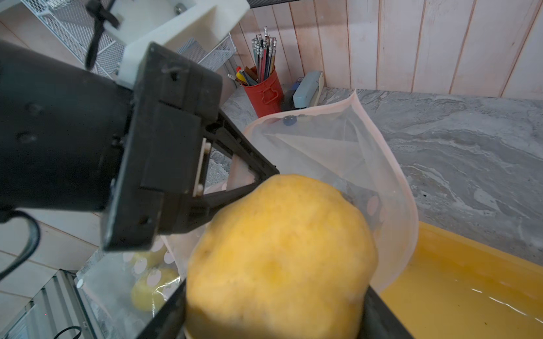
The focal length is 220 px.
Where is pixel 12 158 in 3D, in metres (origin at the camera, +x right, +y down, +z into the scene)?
(-0.090, -0.004, 0.077)

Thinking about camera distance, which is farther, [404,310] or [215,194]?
[404,310]

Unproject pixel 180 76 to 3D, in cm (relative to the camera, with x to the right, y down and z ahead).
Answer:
(-3.9, -3.7, 9.3)

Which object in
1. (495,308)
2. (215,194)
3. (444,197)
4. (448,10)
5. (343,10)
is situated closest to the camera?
(215,194)

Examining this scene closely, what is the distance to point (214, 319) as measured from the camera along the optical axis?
6.8 centimetres

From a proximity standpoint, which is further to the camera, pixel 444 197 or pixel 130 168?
pixel 444 197

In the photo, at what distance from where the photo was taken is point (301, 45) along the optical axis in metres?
0.590

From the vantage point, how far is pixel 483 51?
383 millimetres

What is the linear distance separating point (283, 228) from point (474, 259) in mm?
297

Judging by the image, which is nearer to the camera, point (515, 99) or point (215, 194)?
point (215, 194)

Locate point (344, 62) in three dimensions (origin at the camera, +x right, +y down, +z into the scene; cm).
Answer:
(18.7, -25.5, 55.1)

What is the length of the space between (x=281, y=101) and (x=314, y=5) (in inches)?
8.50

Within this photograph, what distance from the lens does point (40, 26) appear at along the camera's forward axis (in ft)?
1.444

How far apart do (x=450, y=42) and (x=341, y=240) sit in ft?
1.694

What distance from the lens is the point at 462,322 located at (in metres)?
0.258

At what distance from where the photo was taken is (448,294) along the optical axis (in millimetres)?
276

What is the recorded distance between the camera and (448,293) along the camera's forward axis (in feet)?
0.906

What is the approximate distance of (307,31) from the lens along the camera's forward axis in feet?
1.803

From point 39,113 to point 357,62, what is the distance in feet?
1.929

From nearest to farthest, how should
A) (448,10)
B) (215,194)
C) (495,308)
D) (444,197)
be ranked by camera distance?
(215,194)
(495,308)
(444,197)
(448,10)

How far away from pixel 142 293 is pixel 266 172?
0.373 metres

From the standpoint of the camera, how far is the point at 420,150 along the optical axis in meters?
0.404
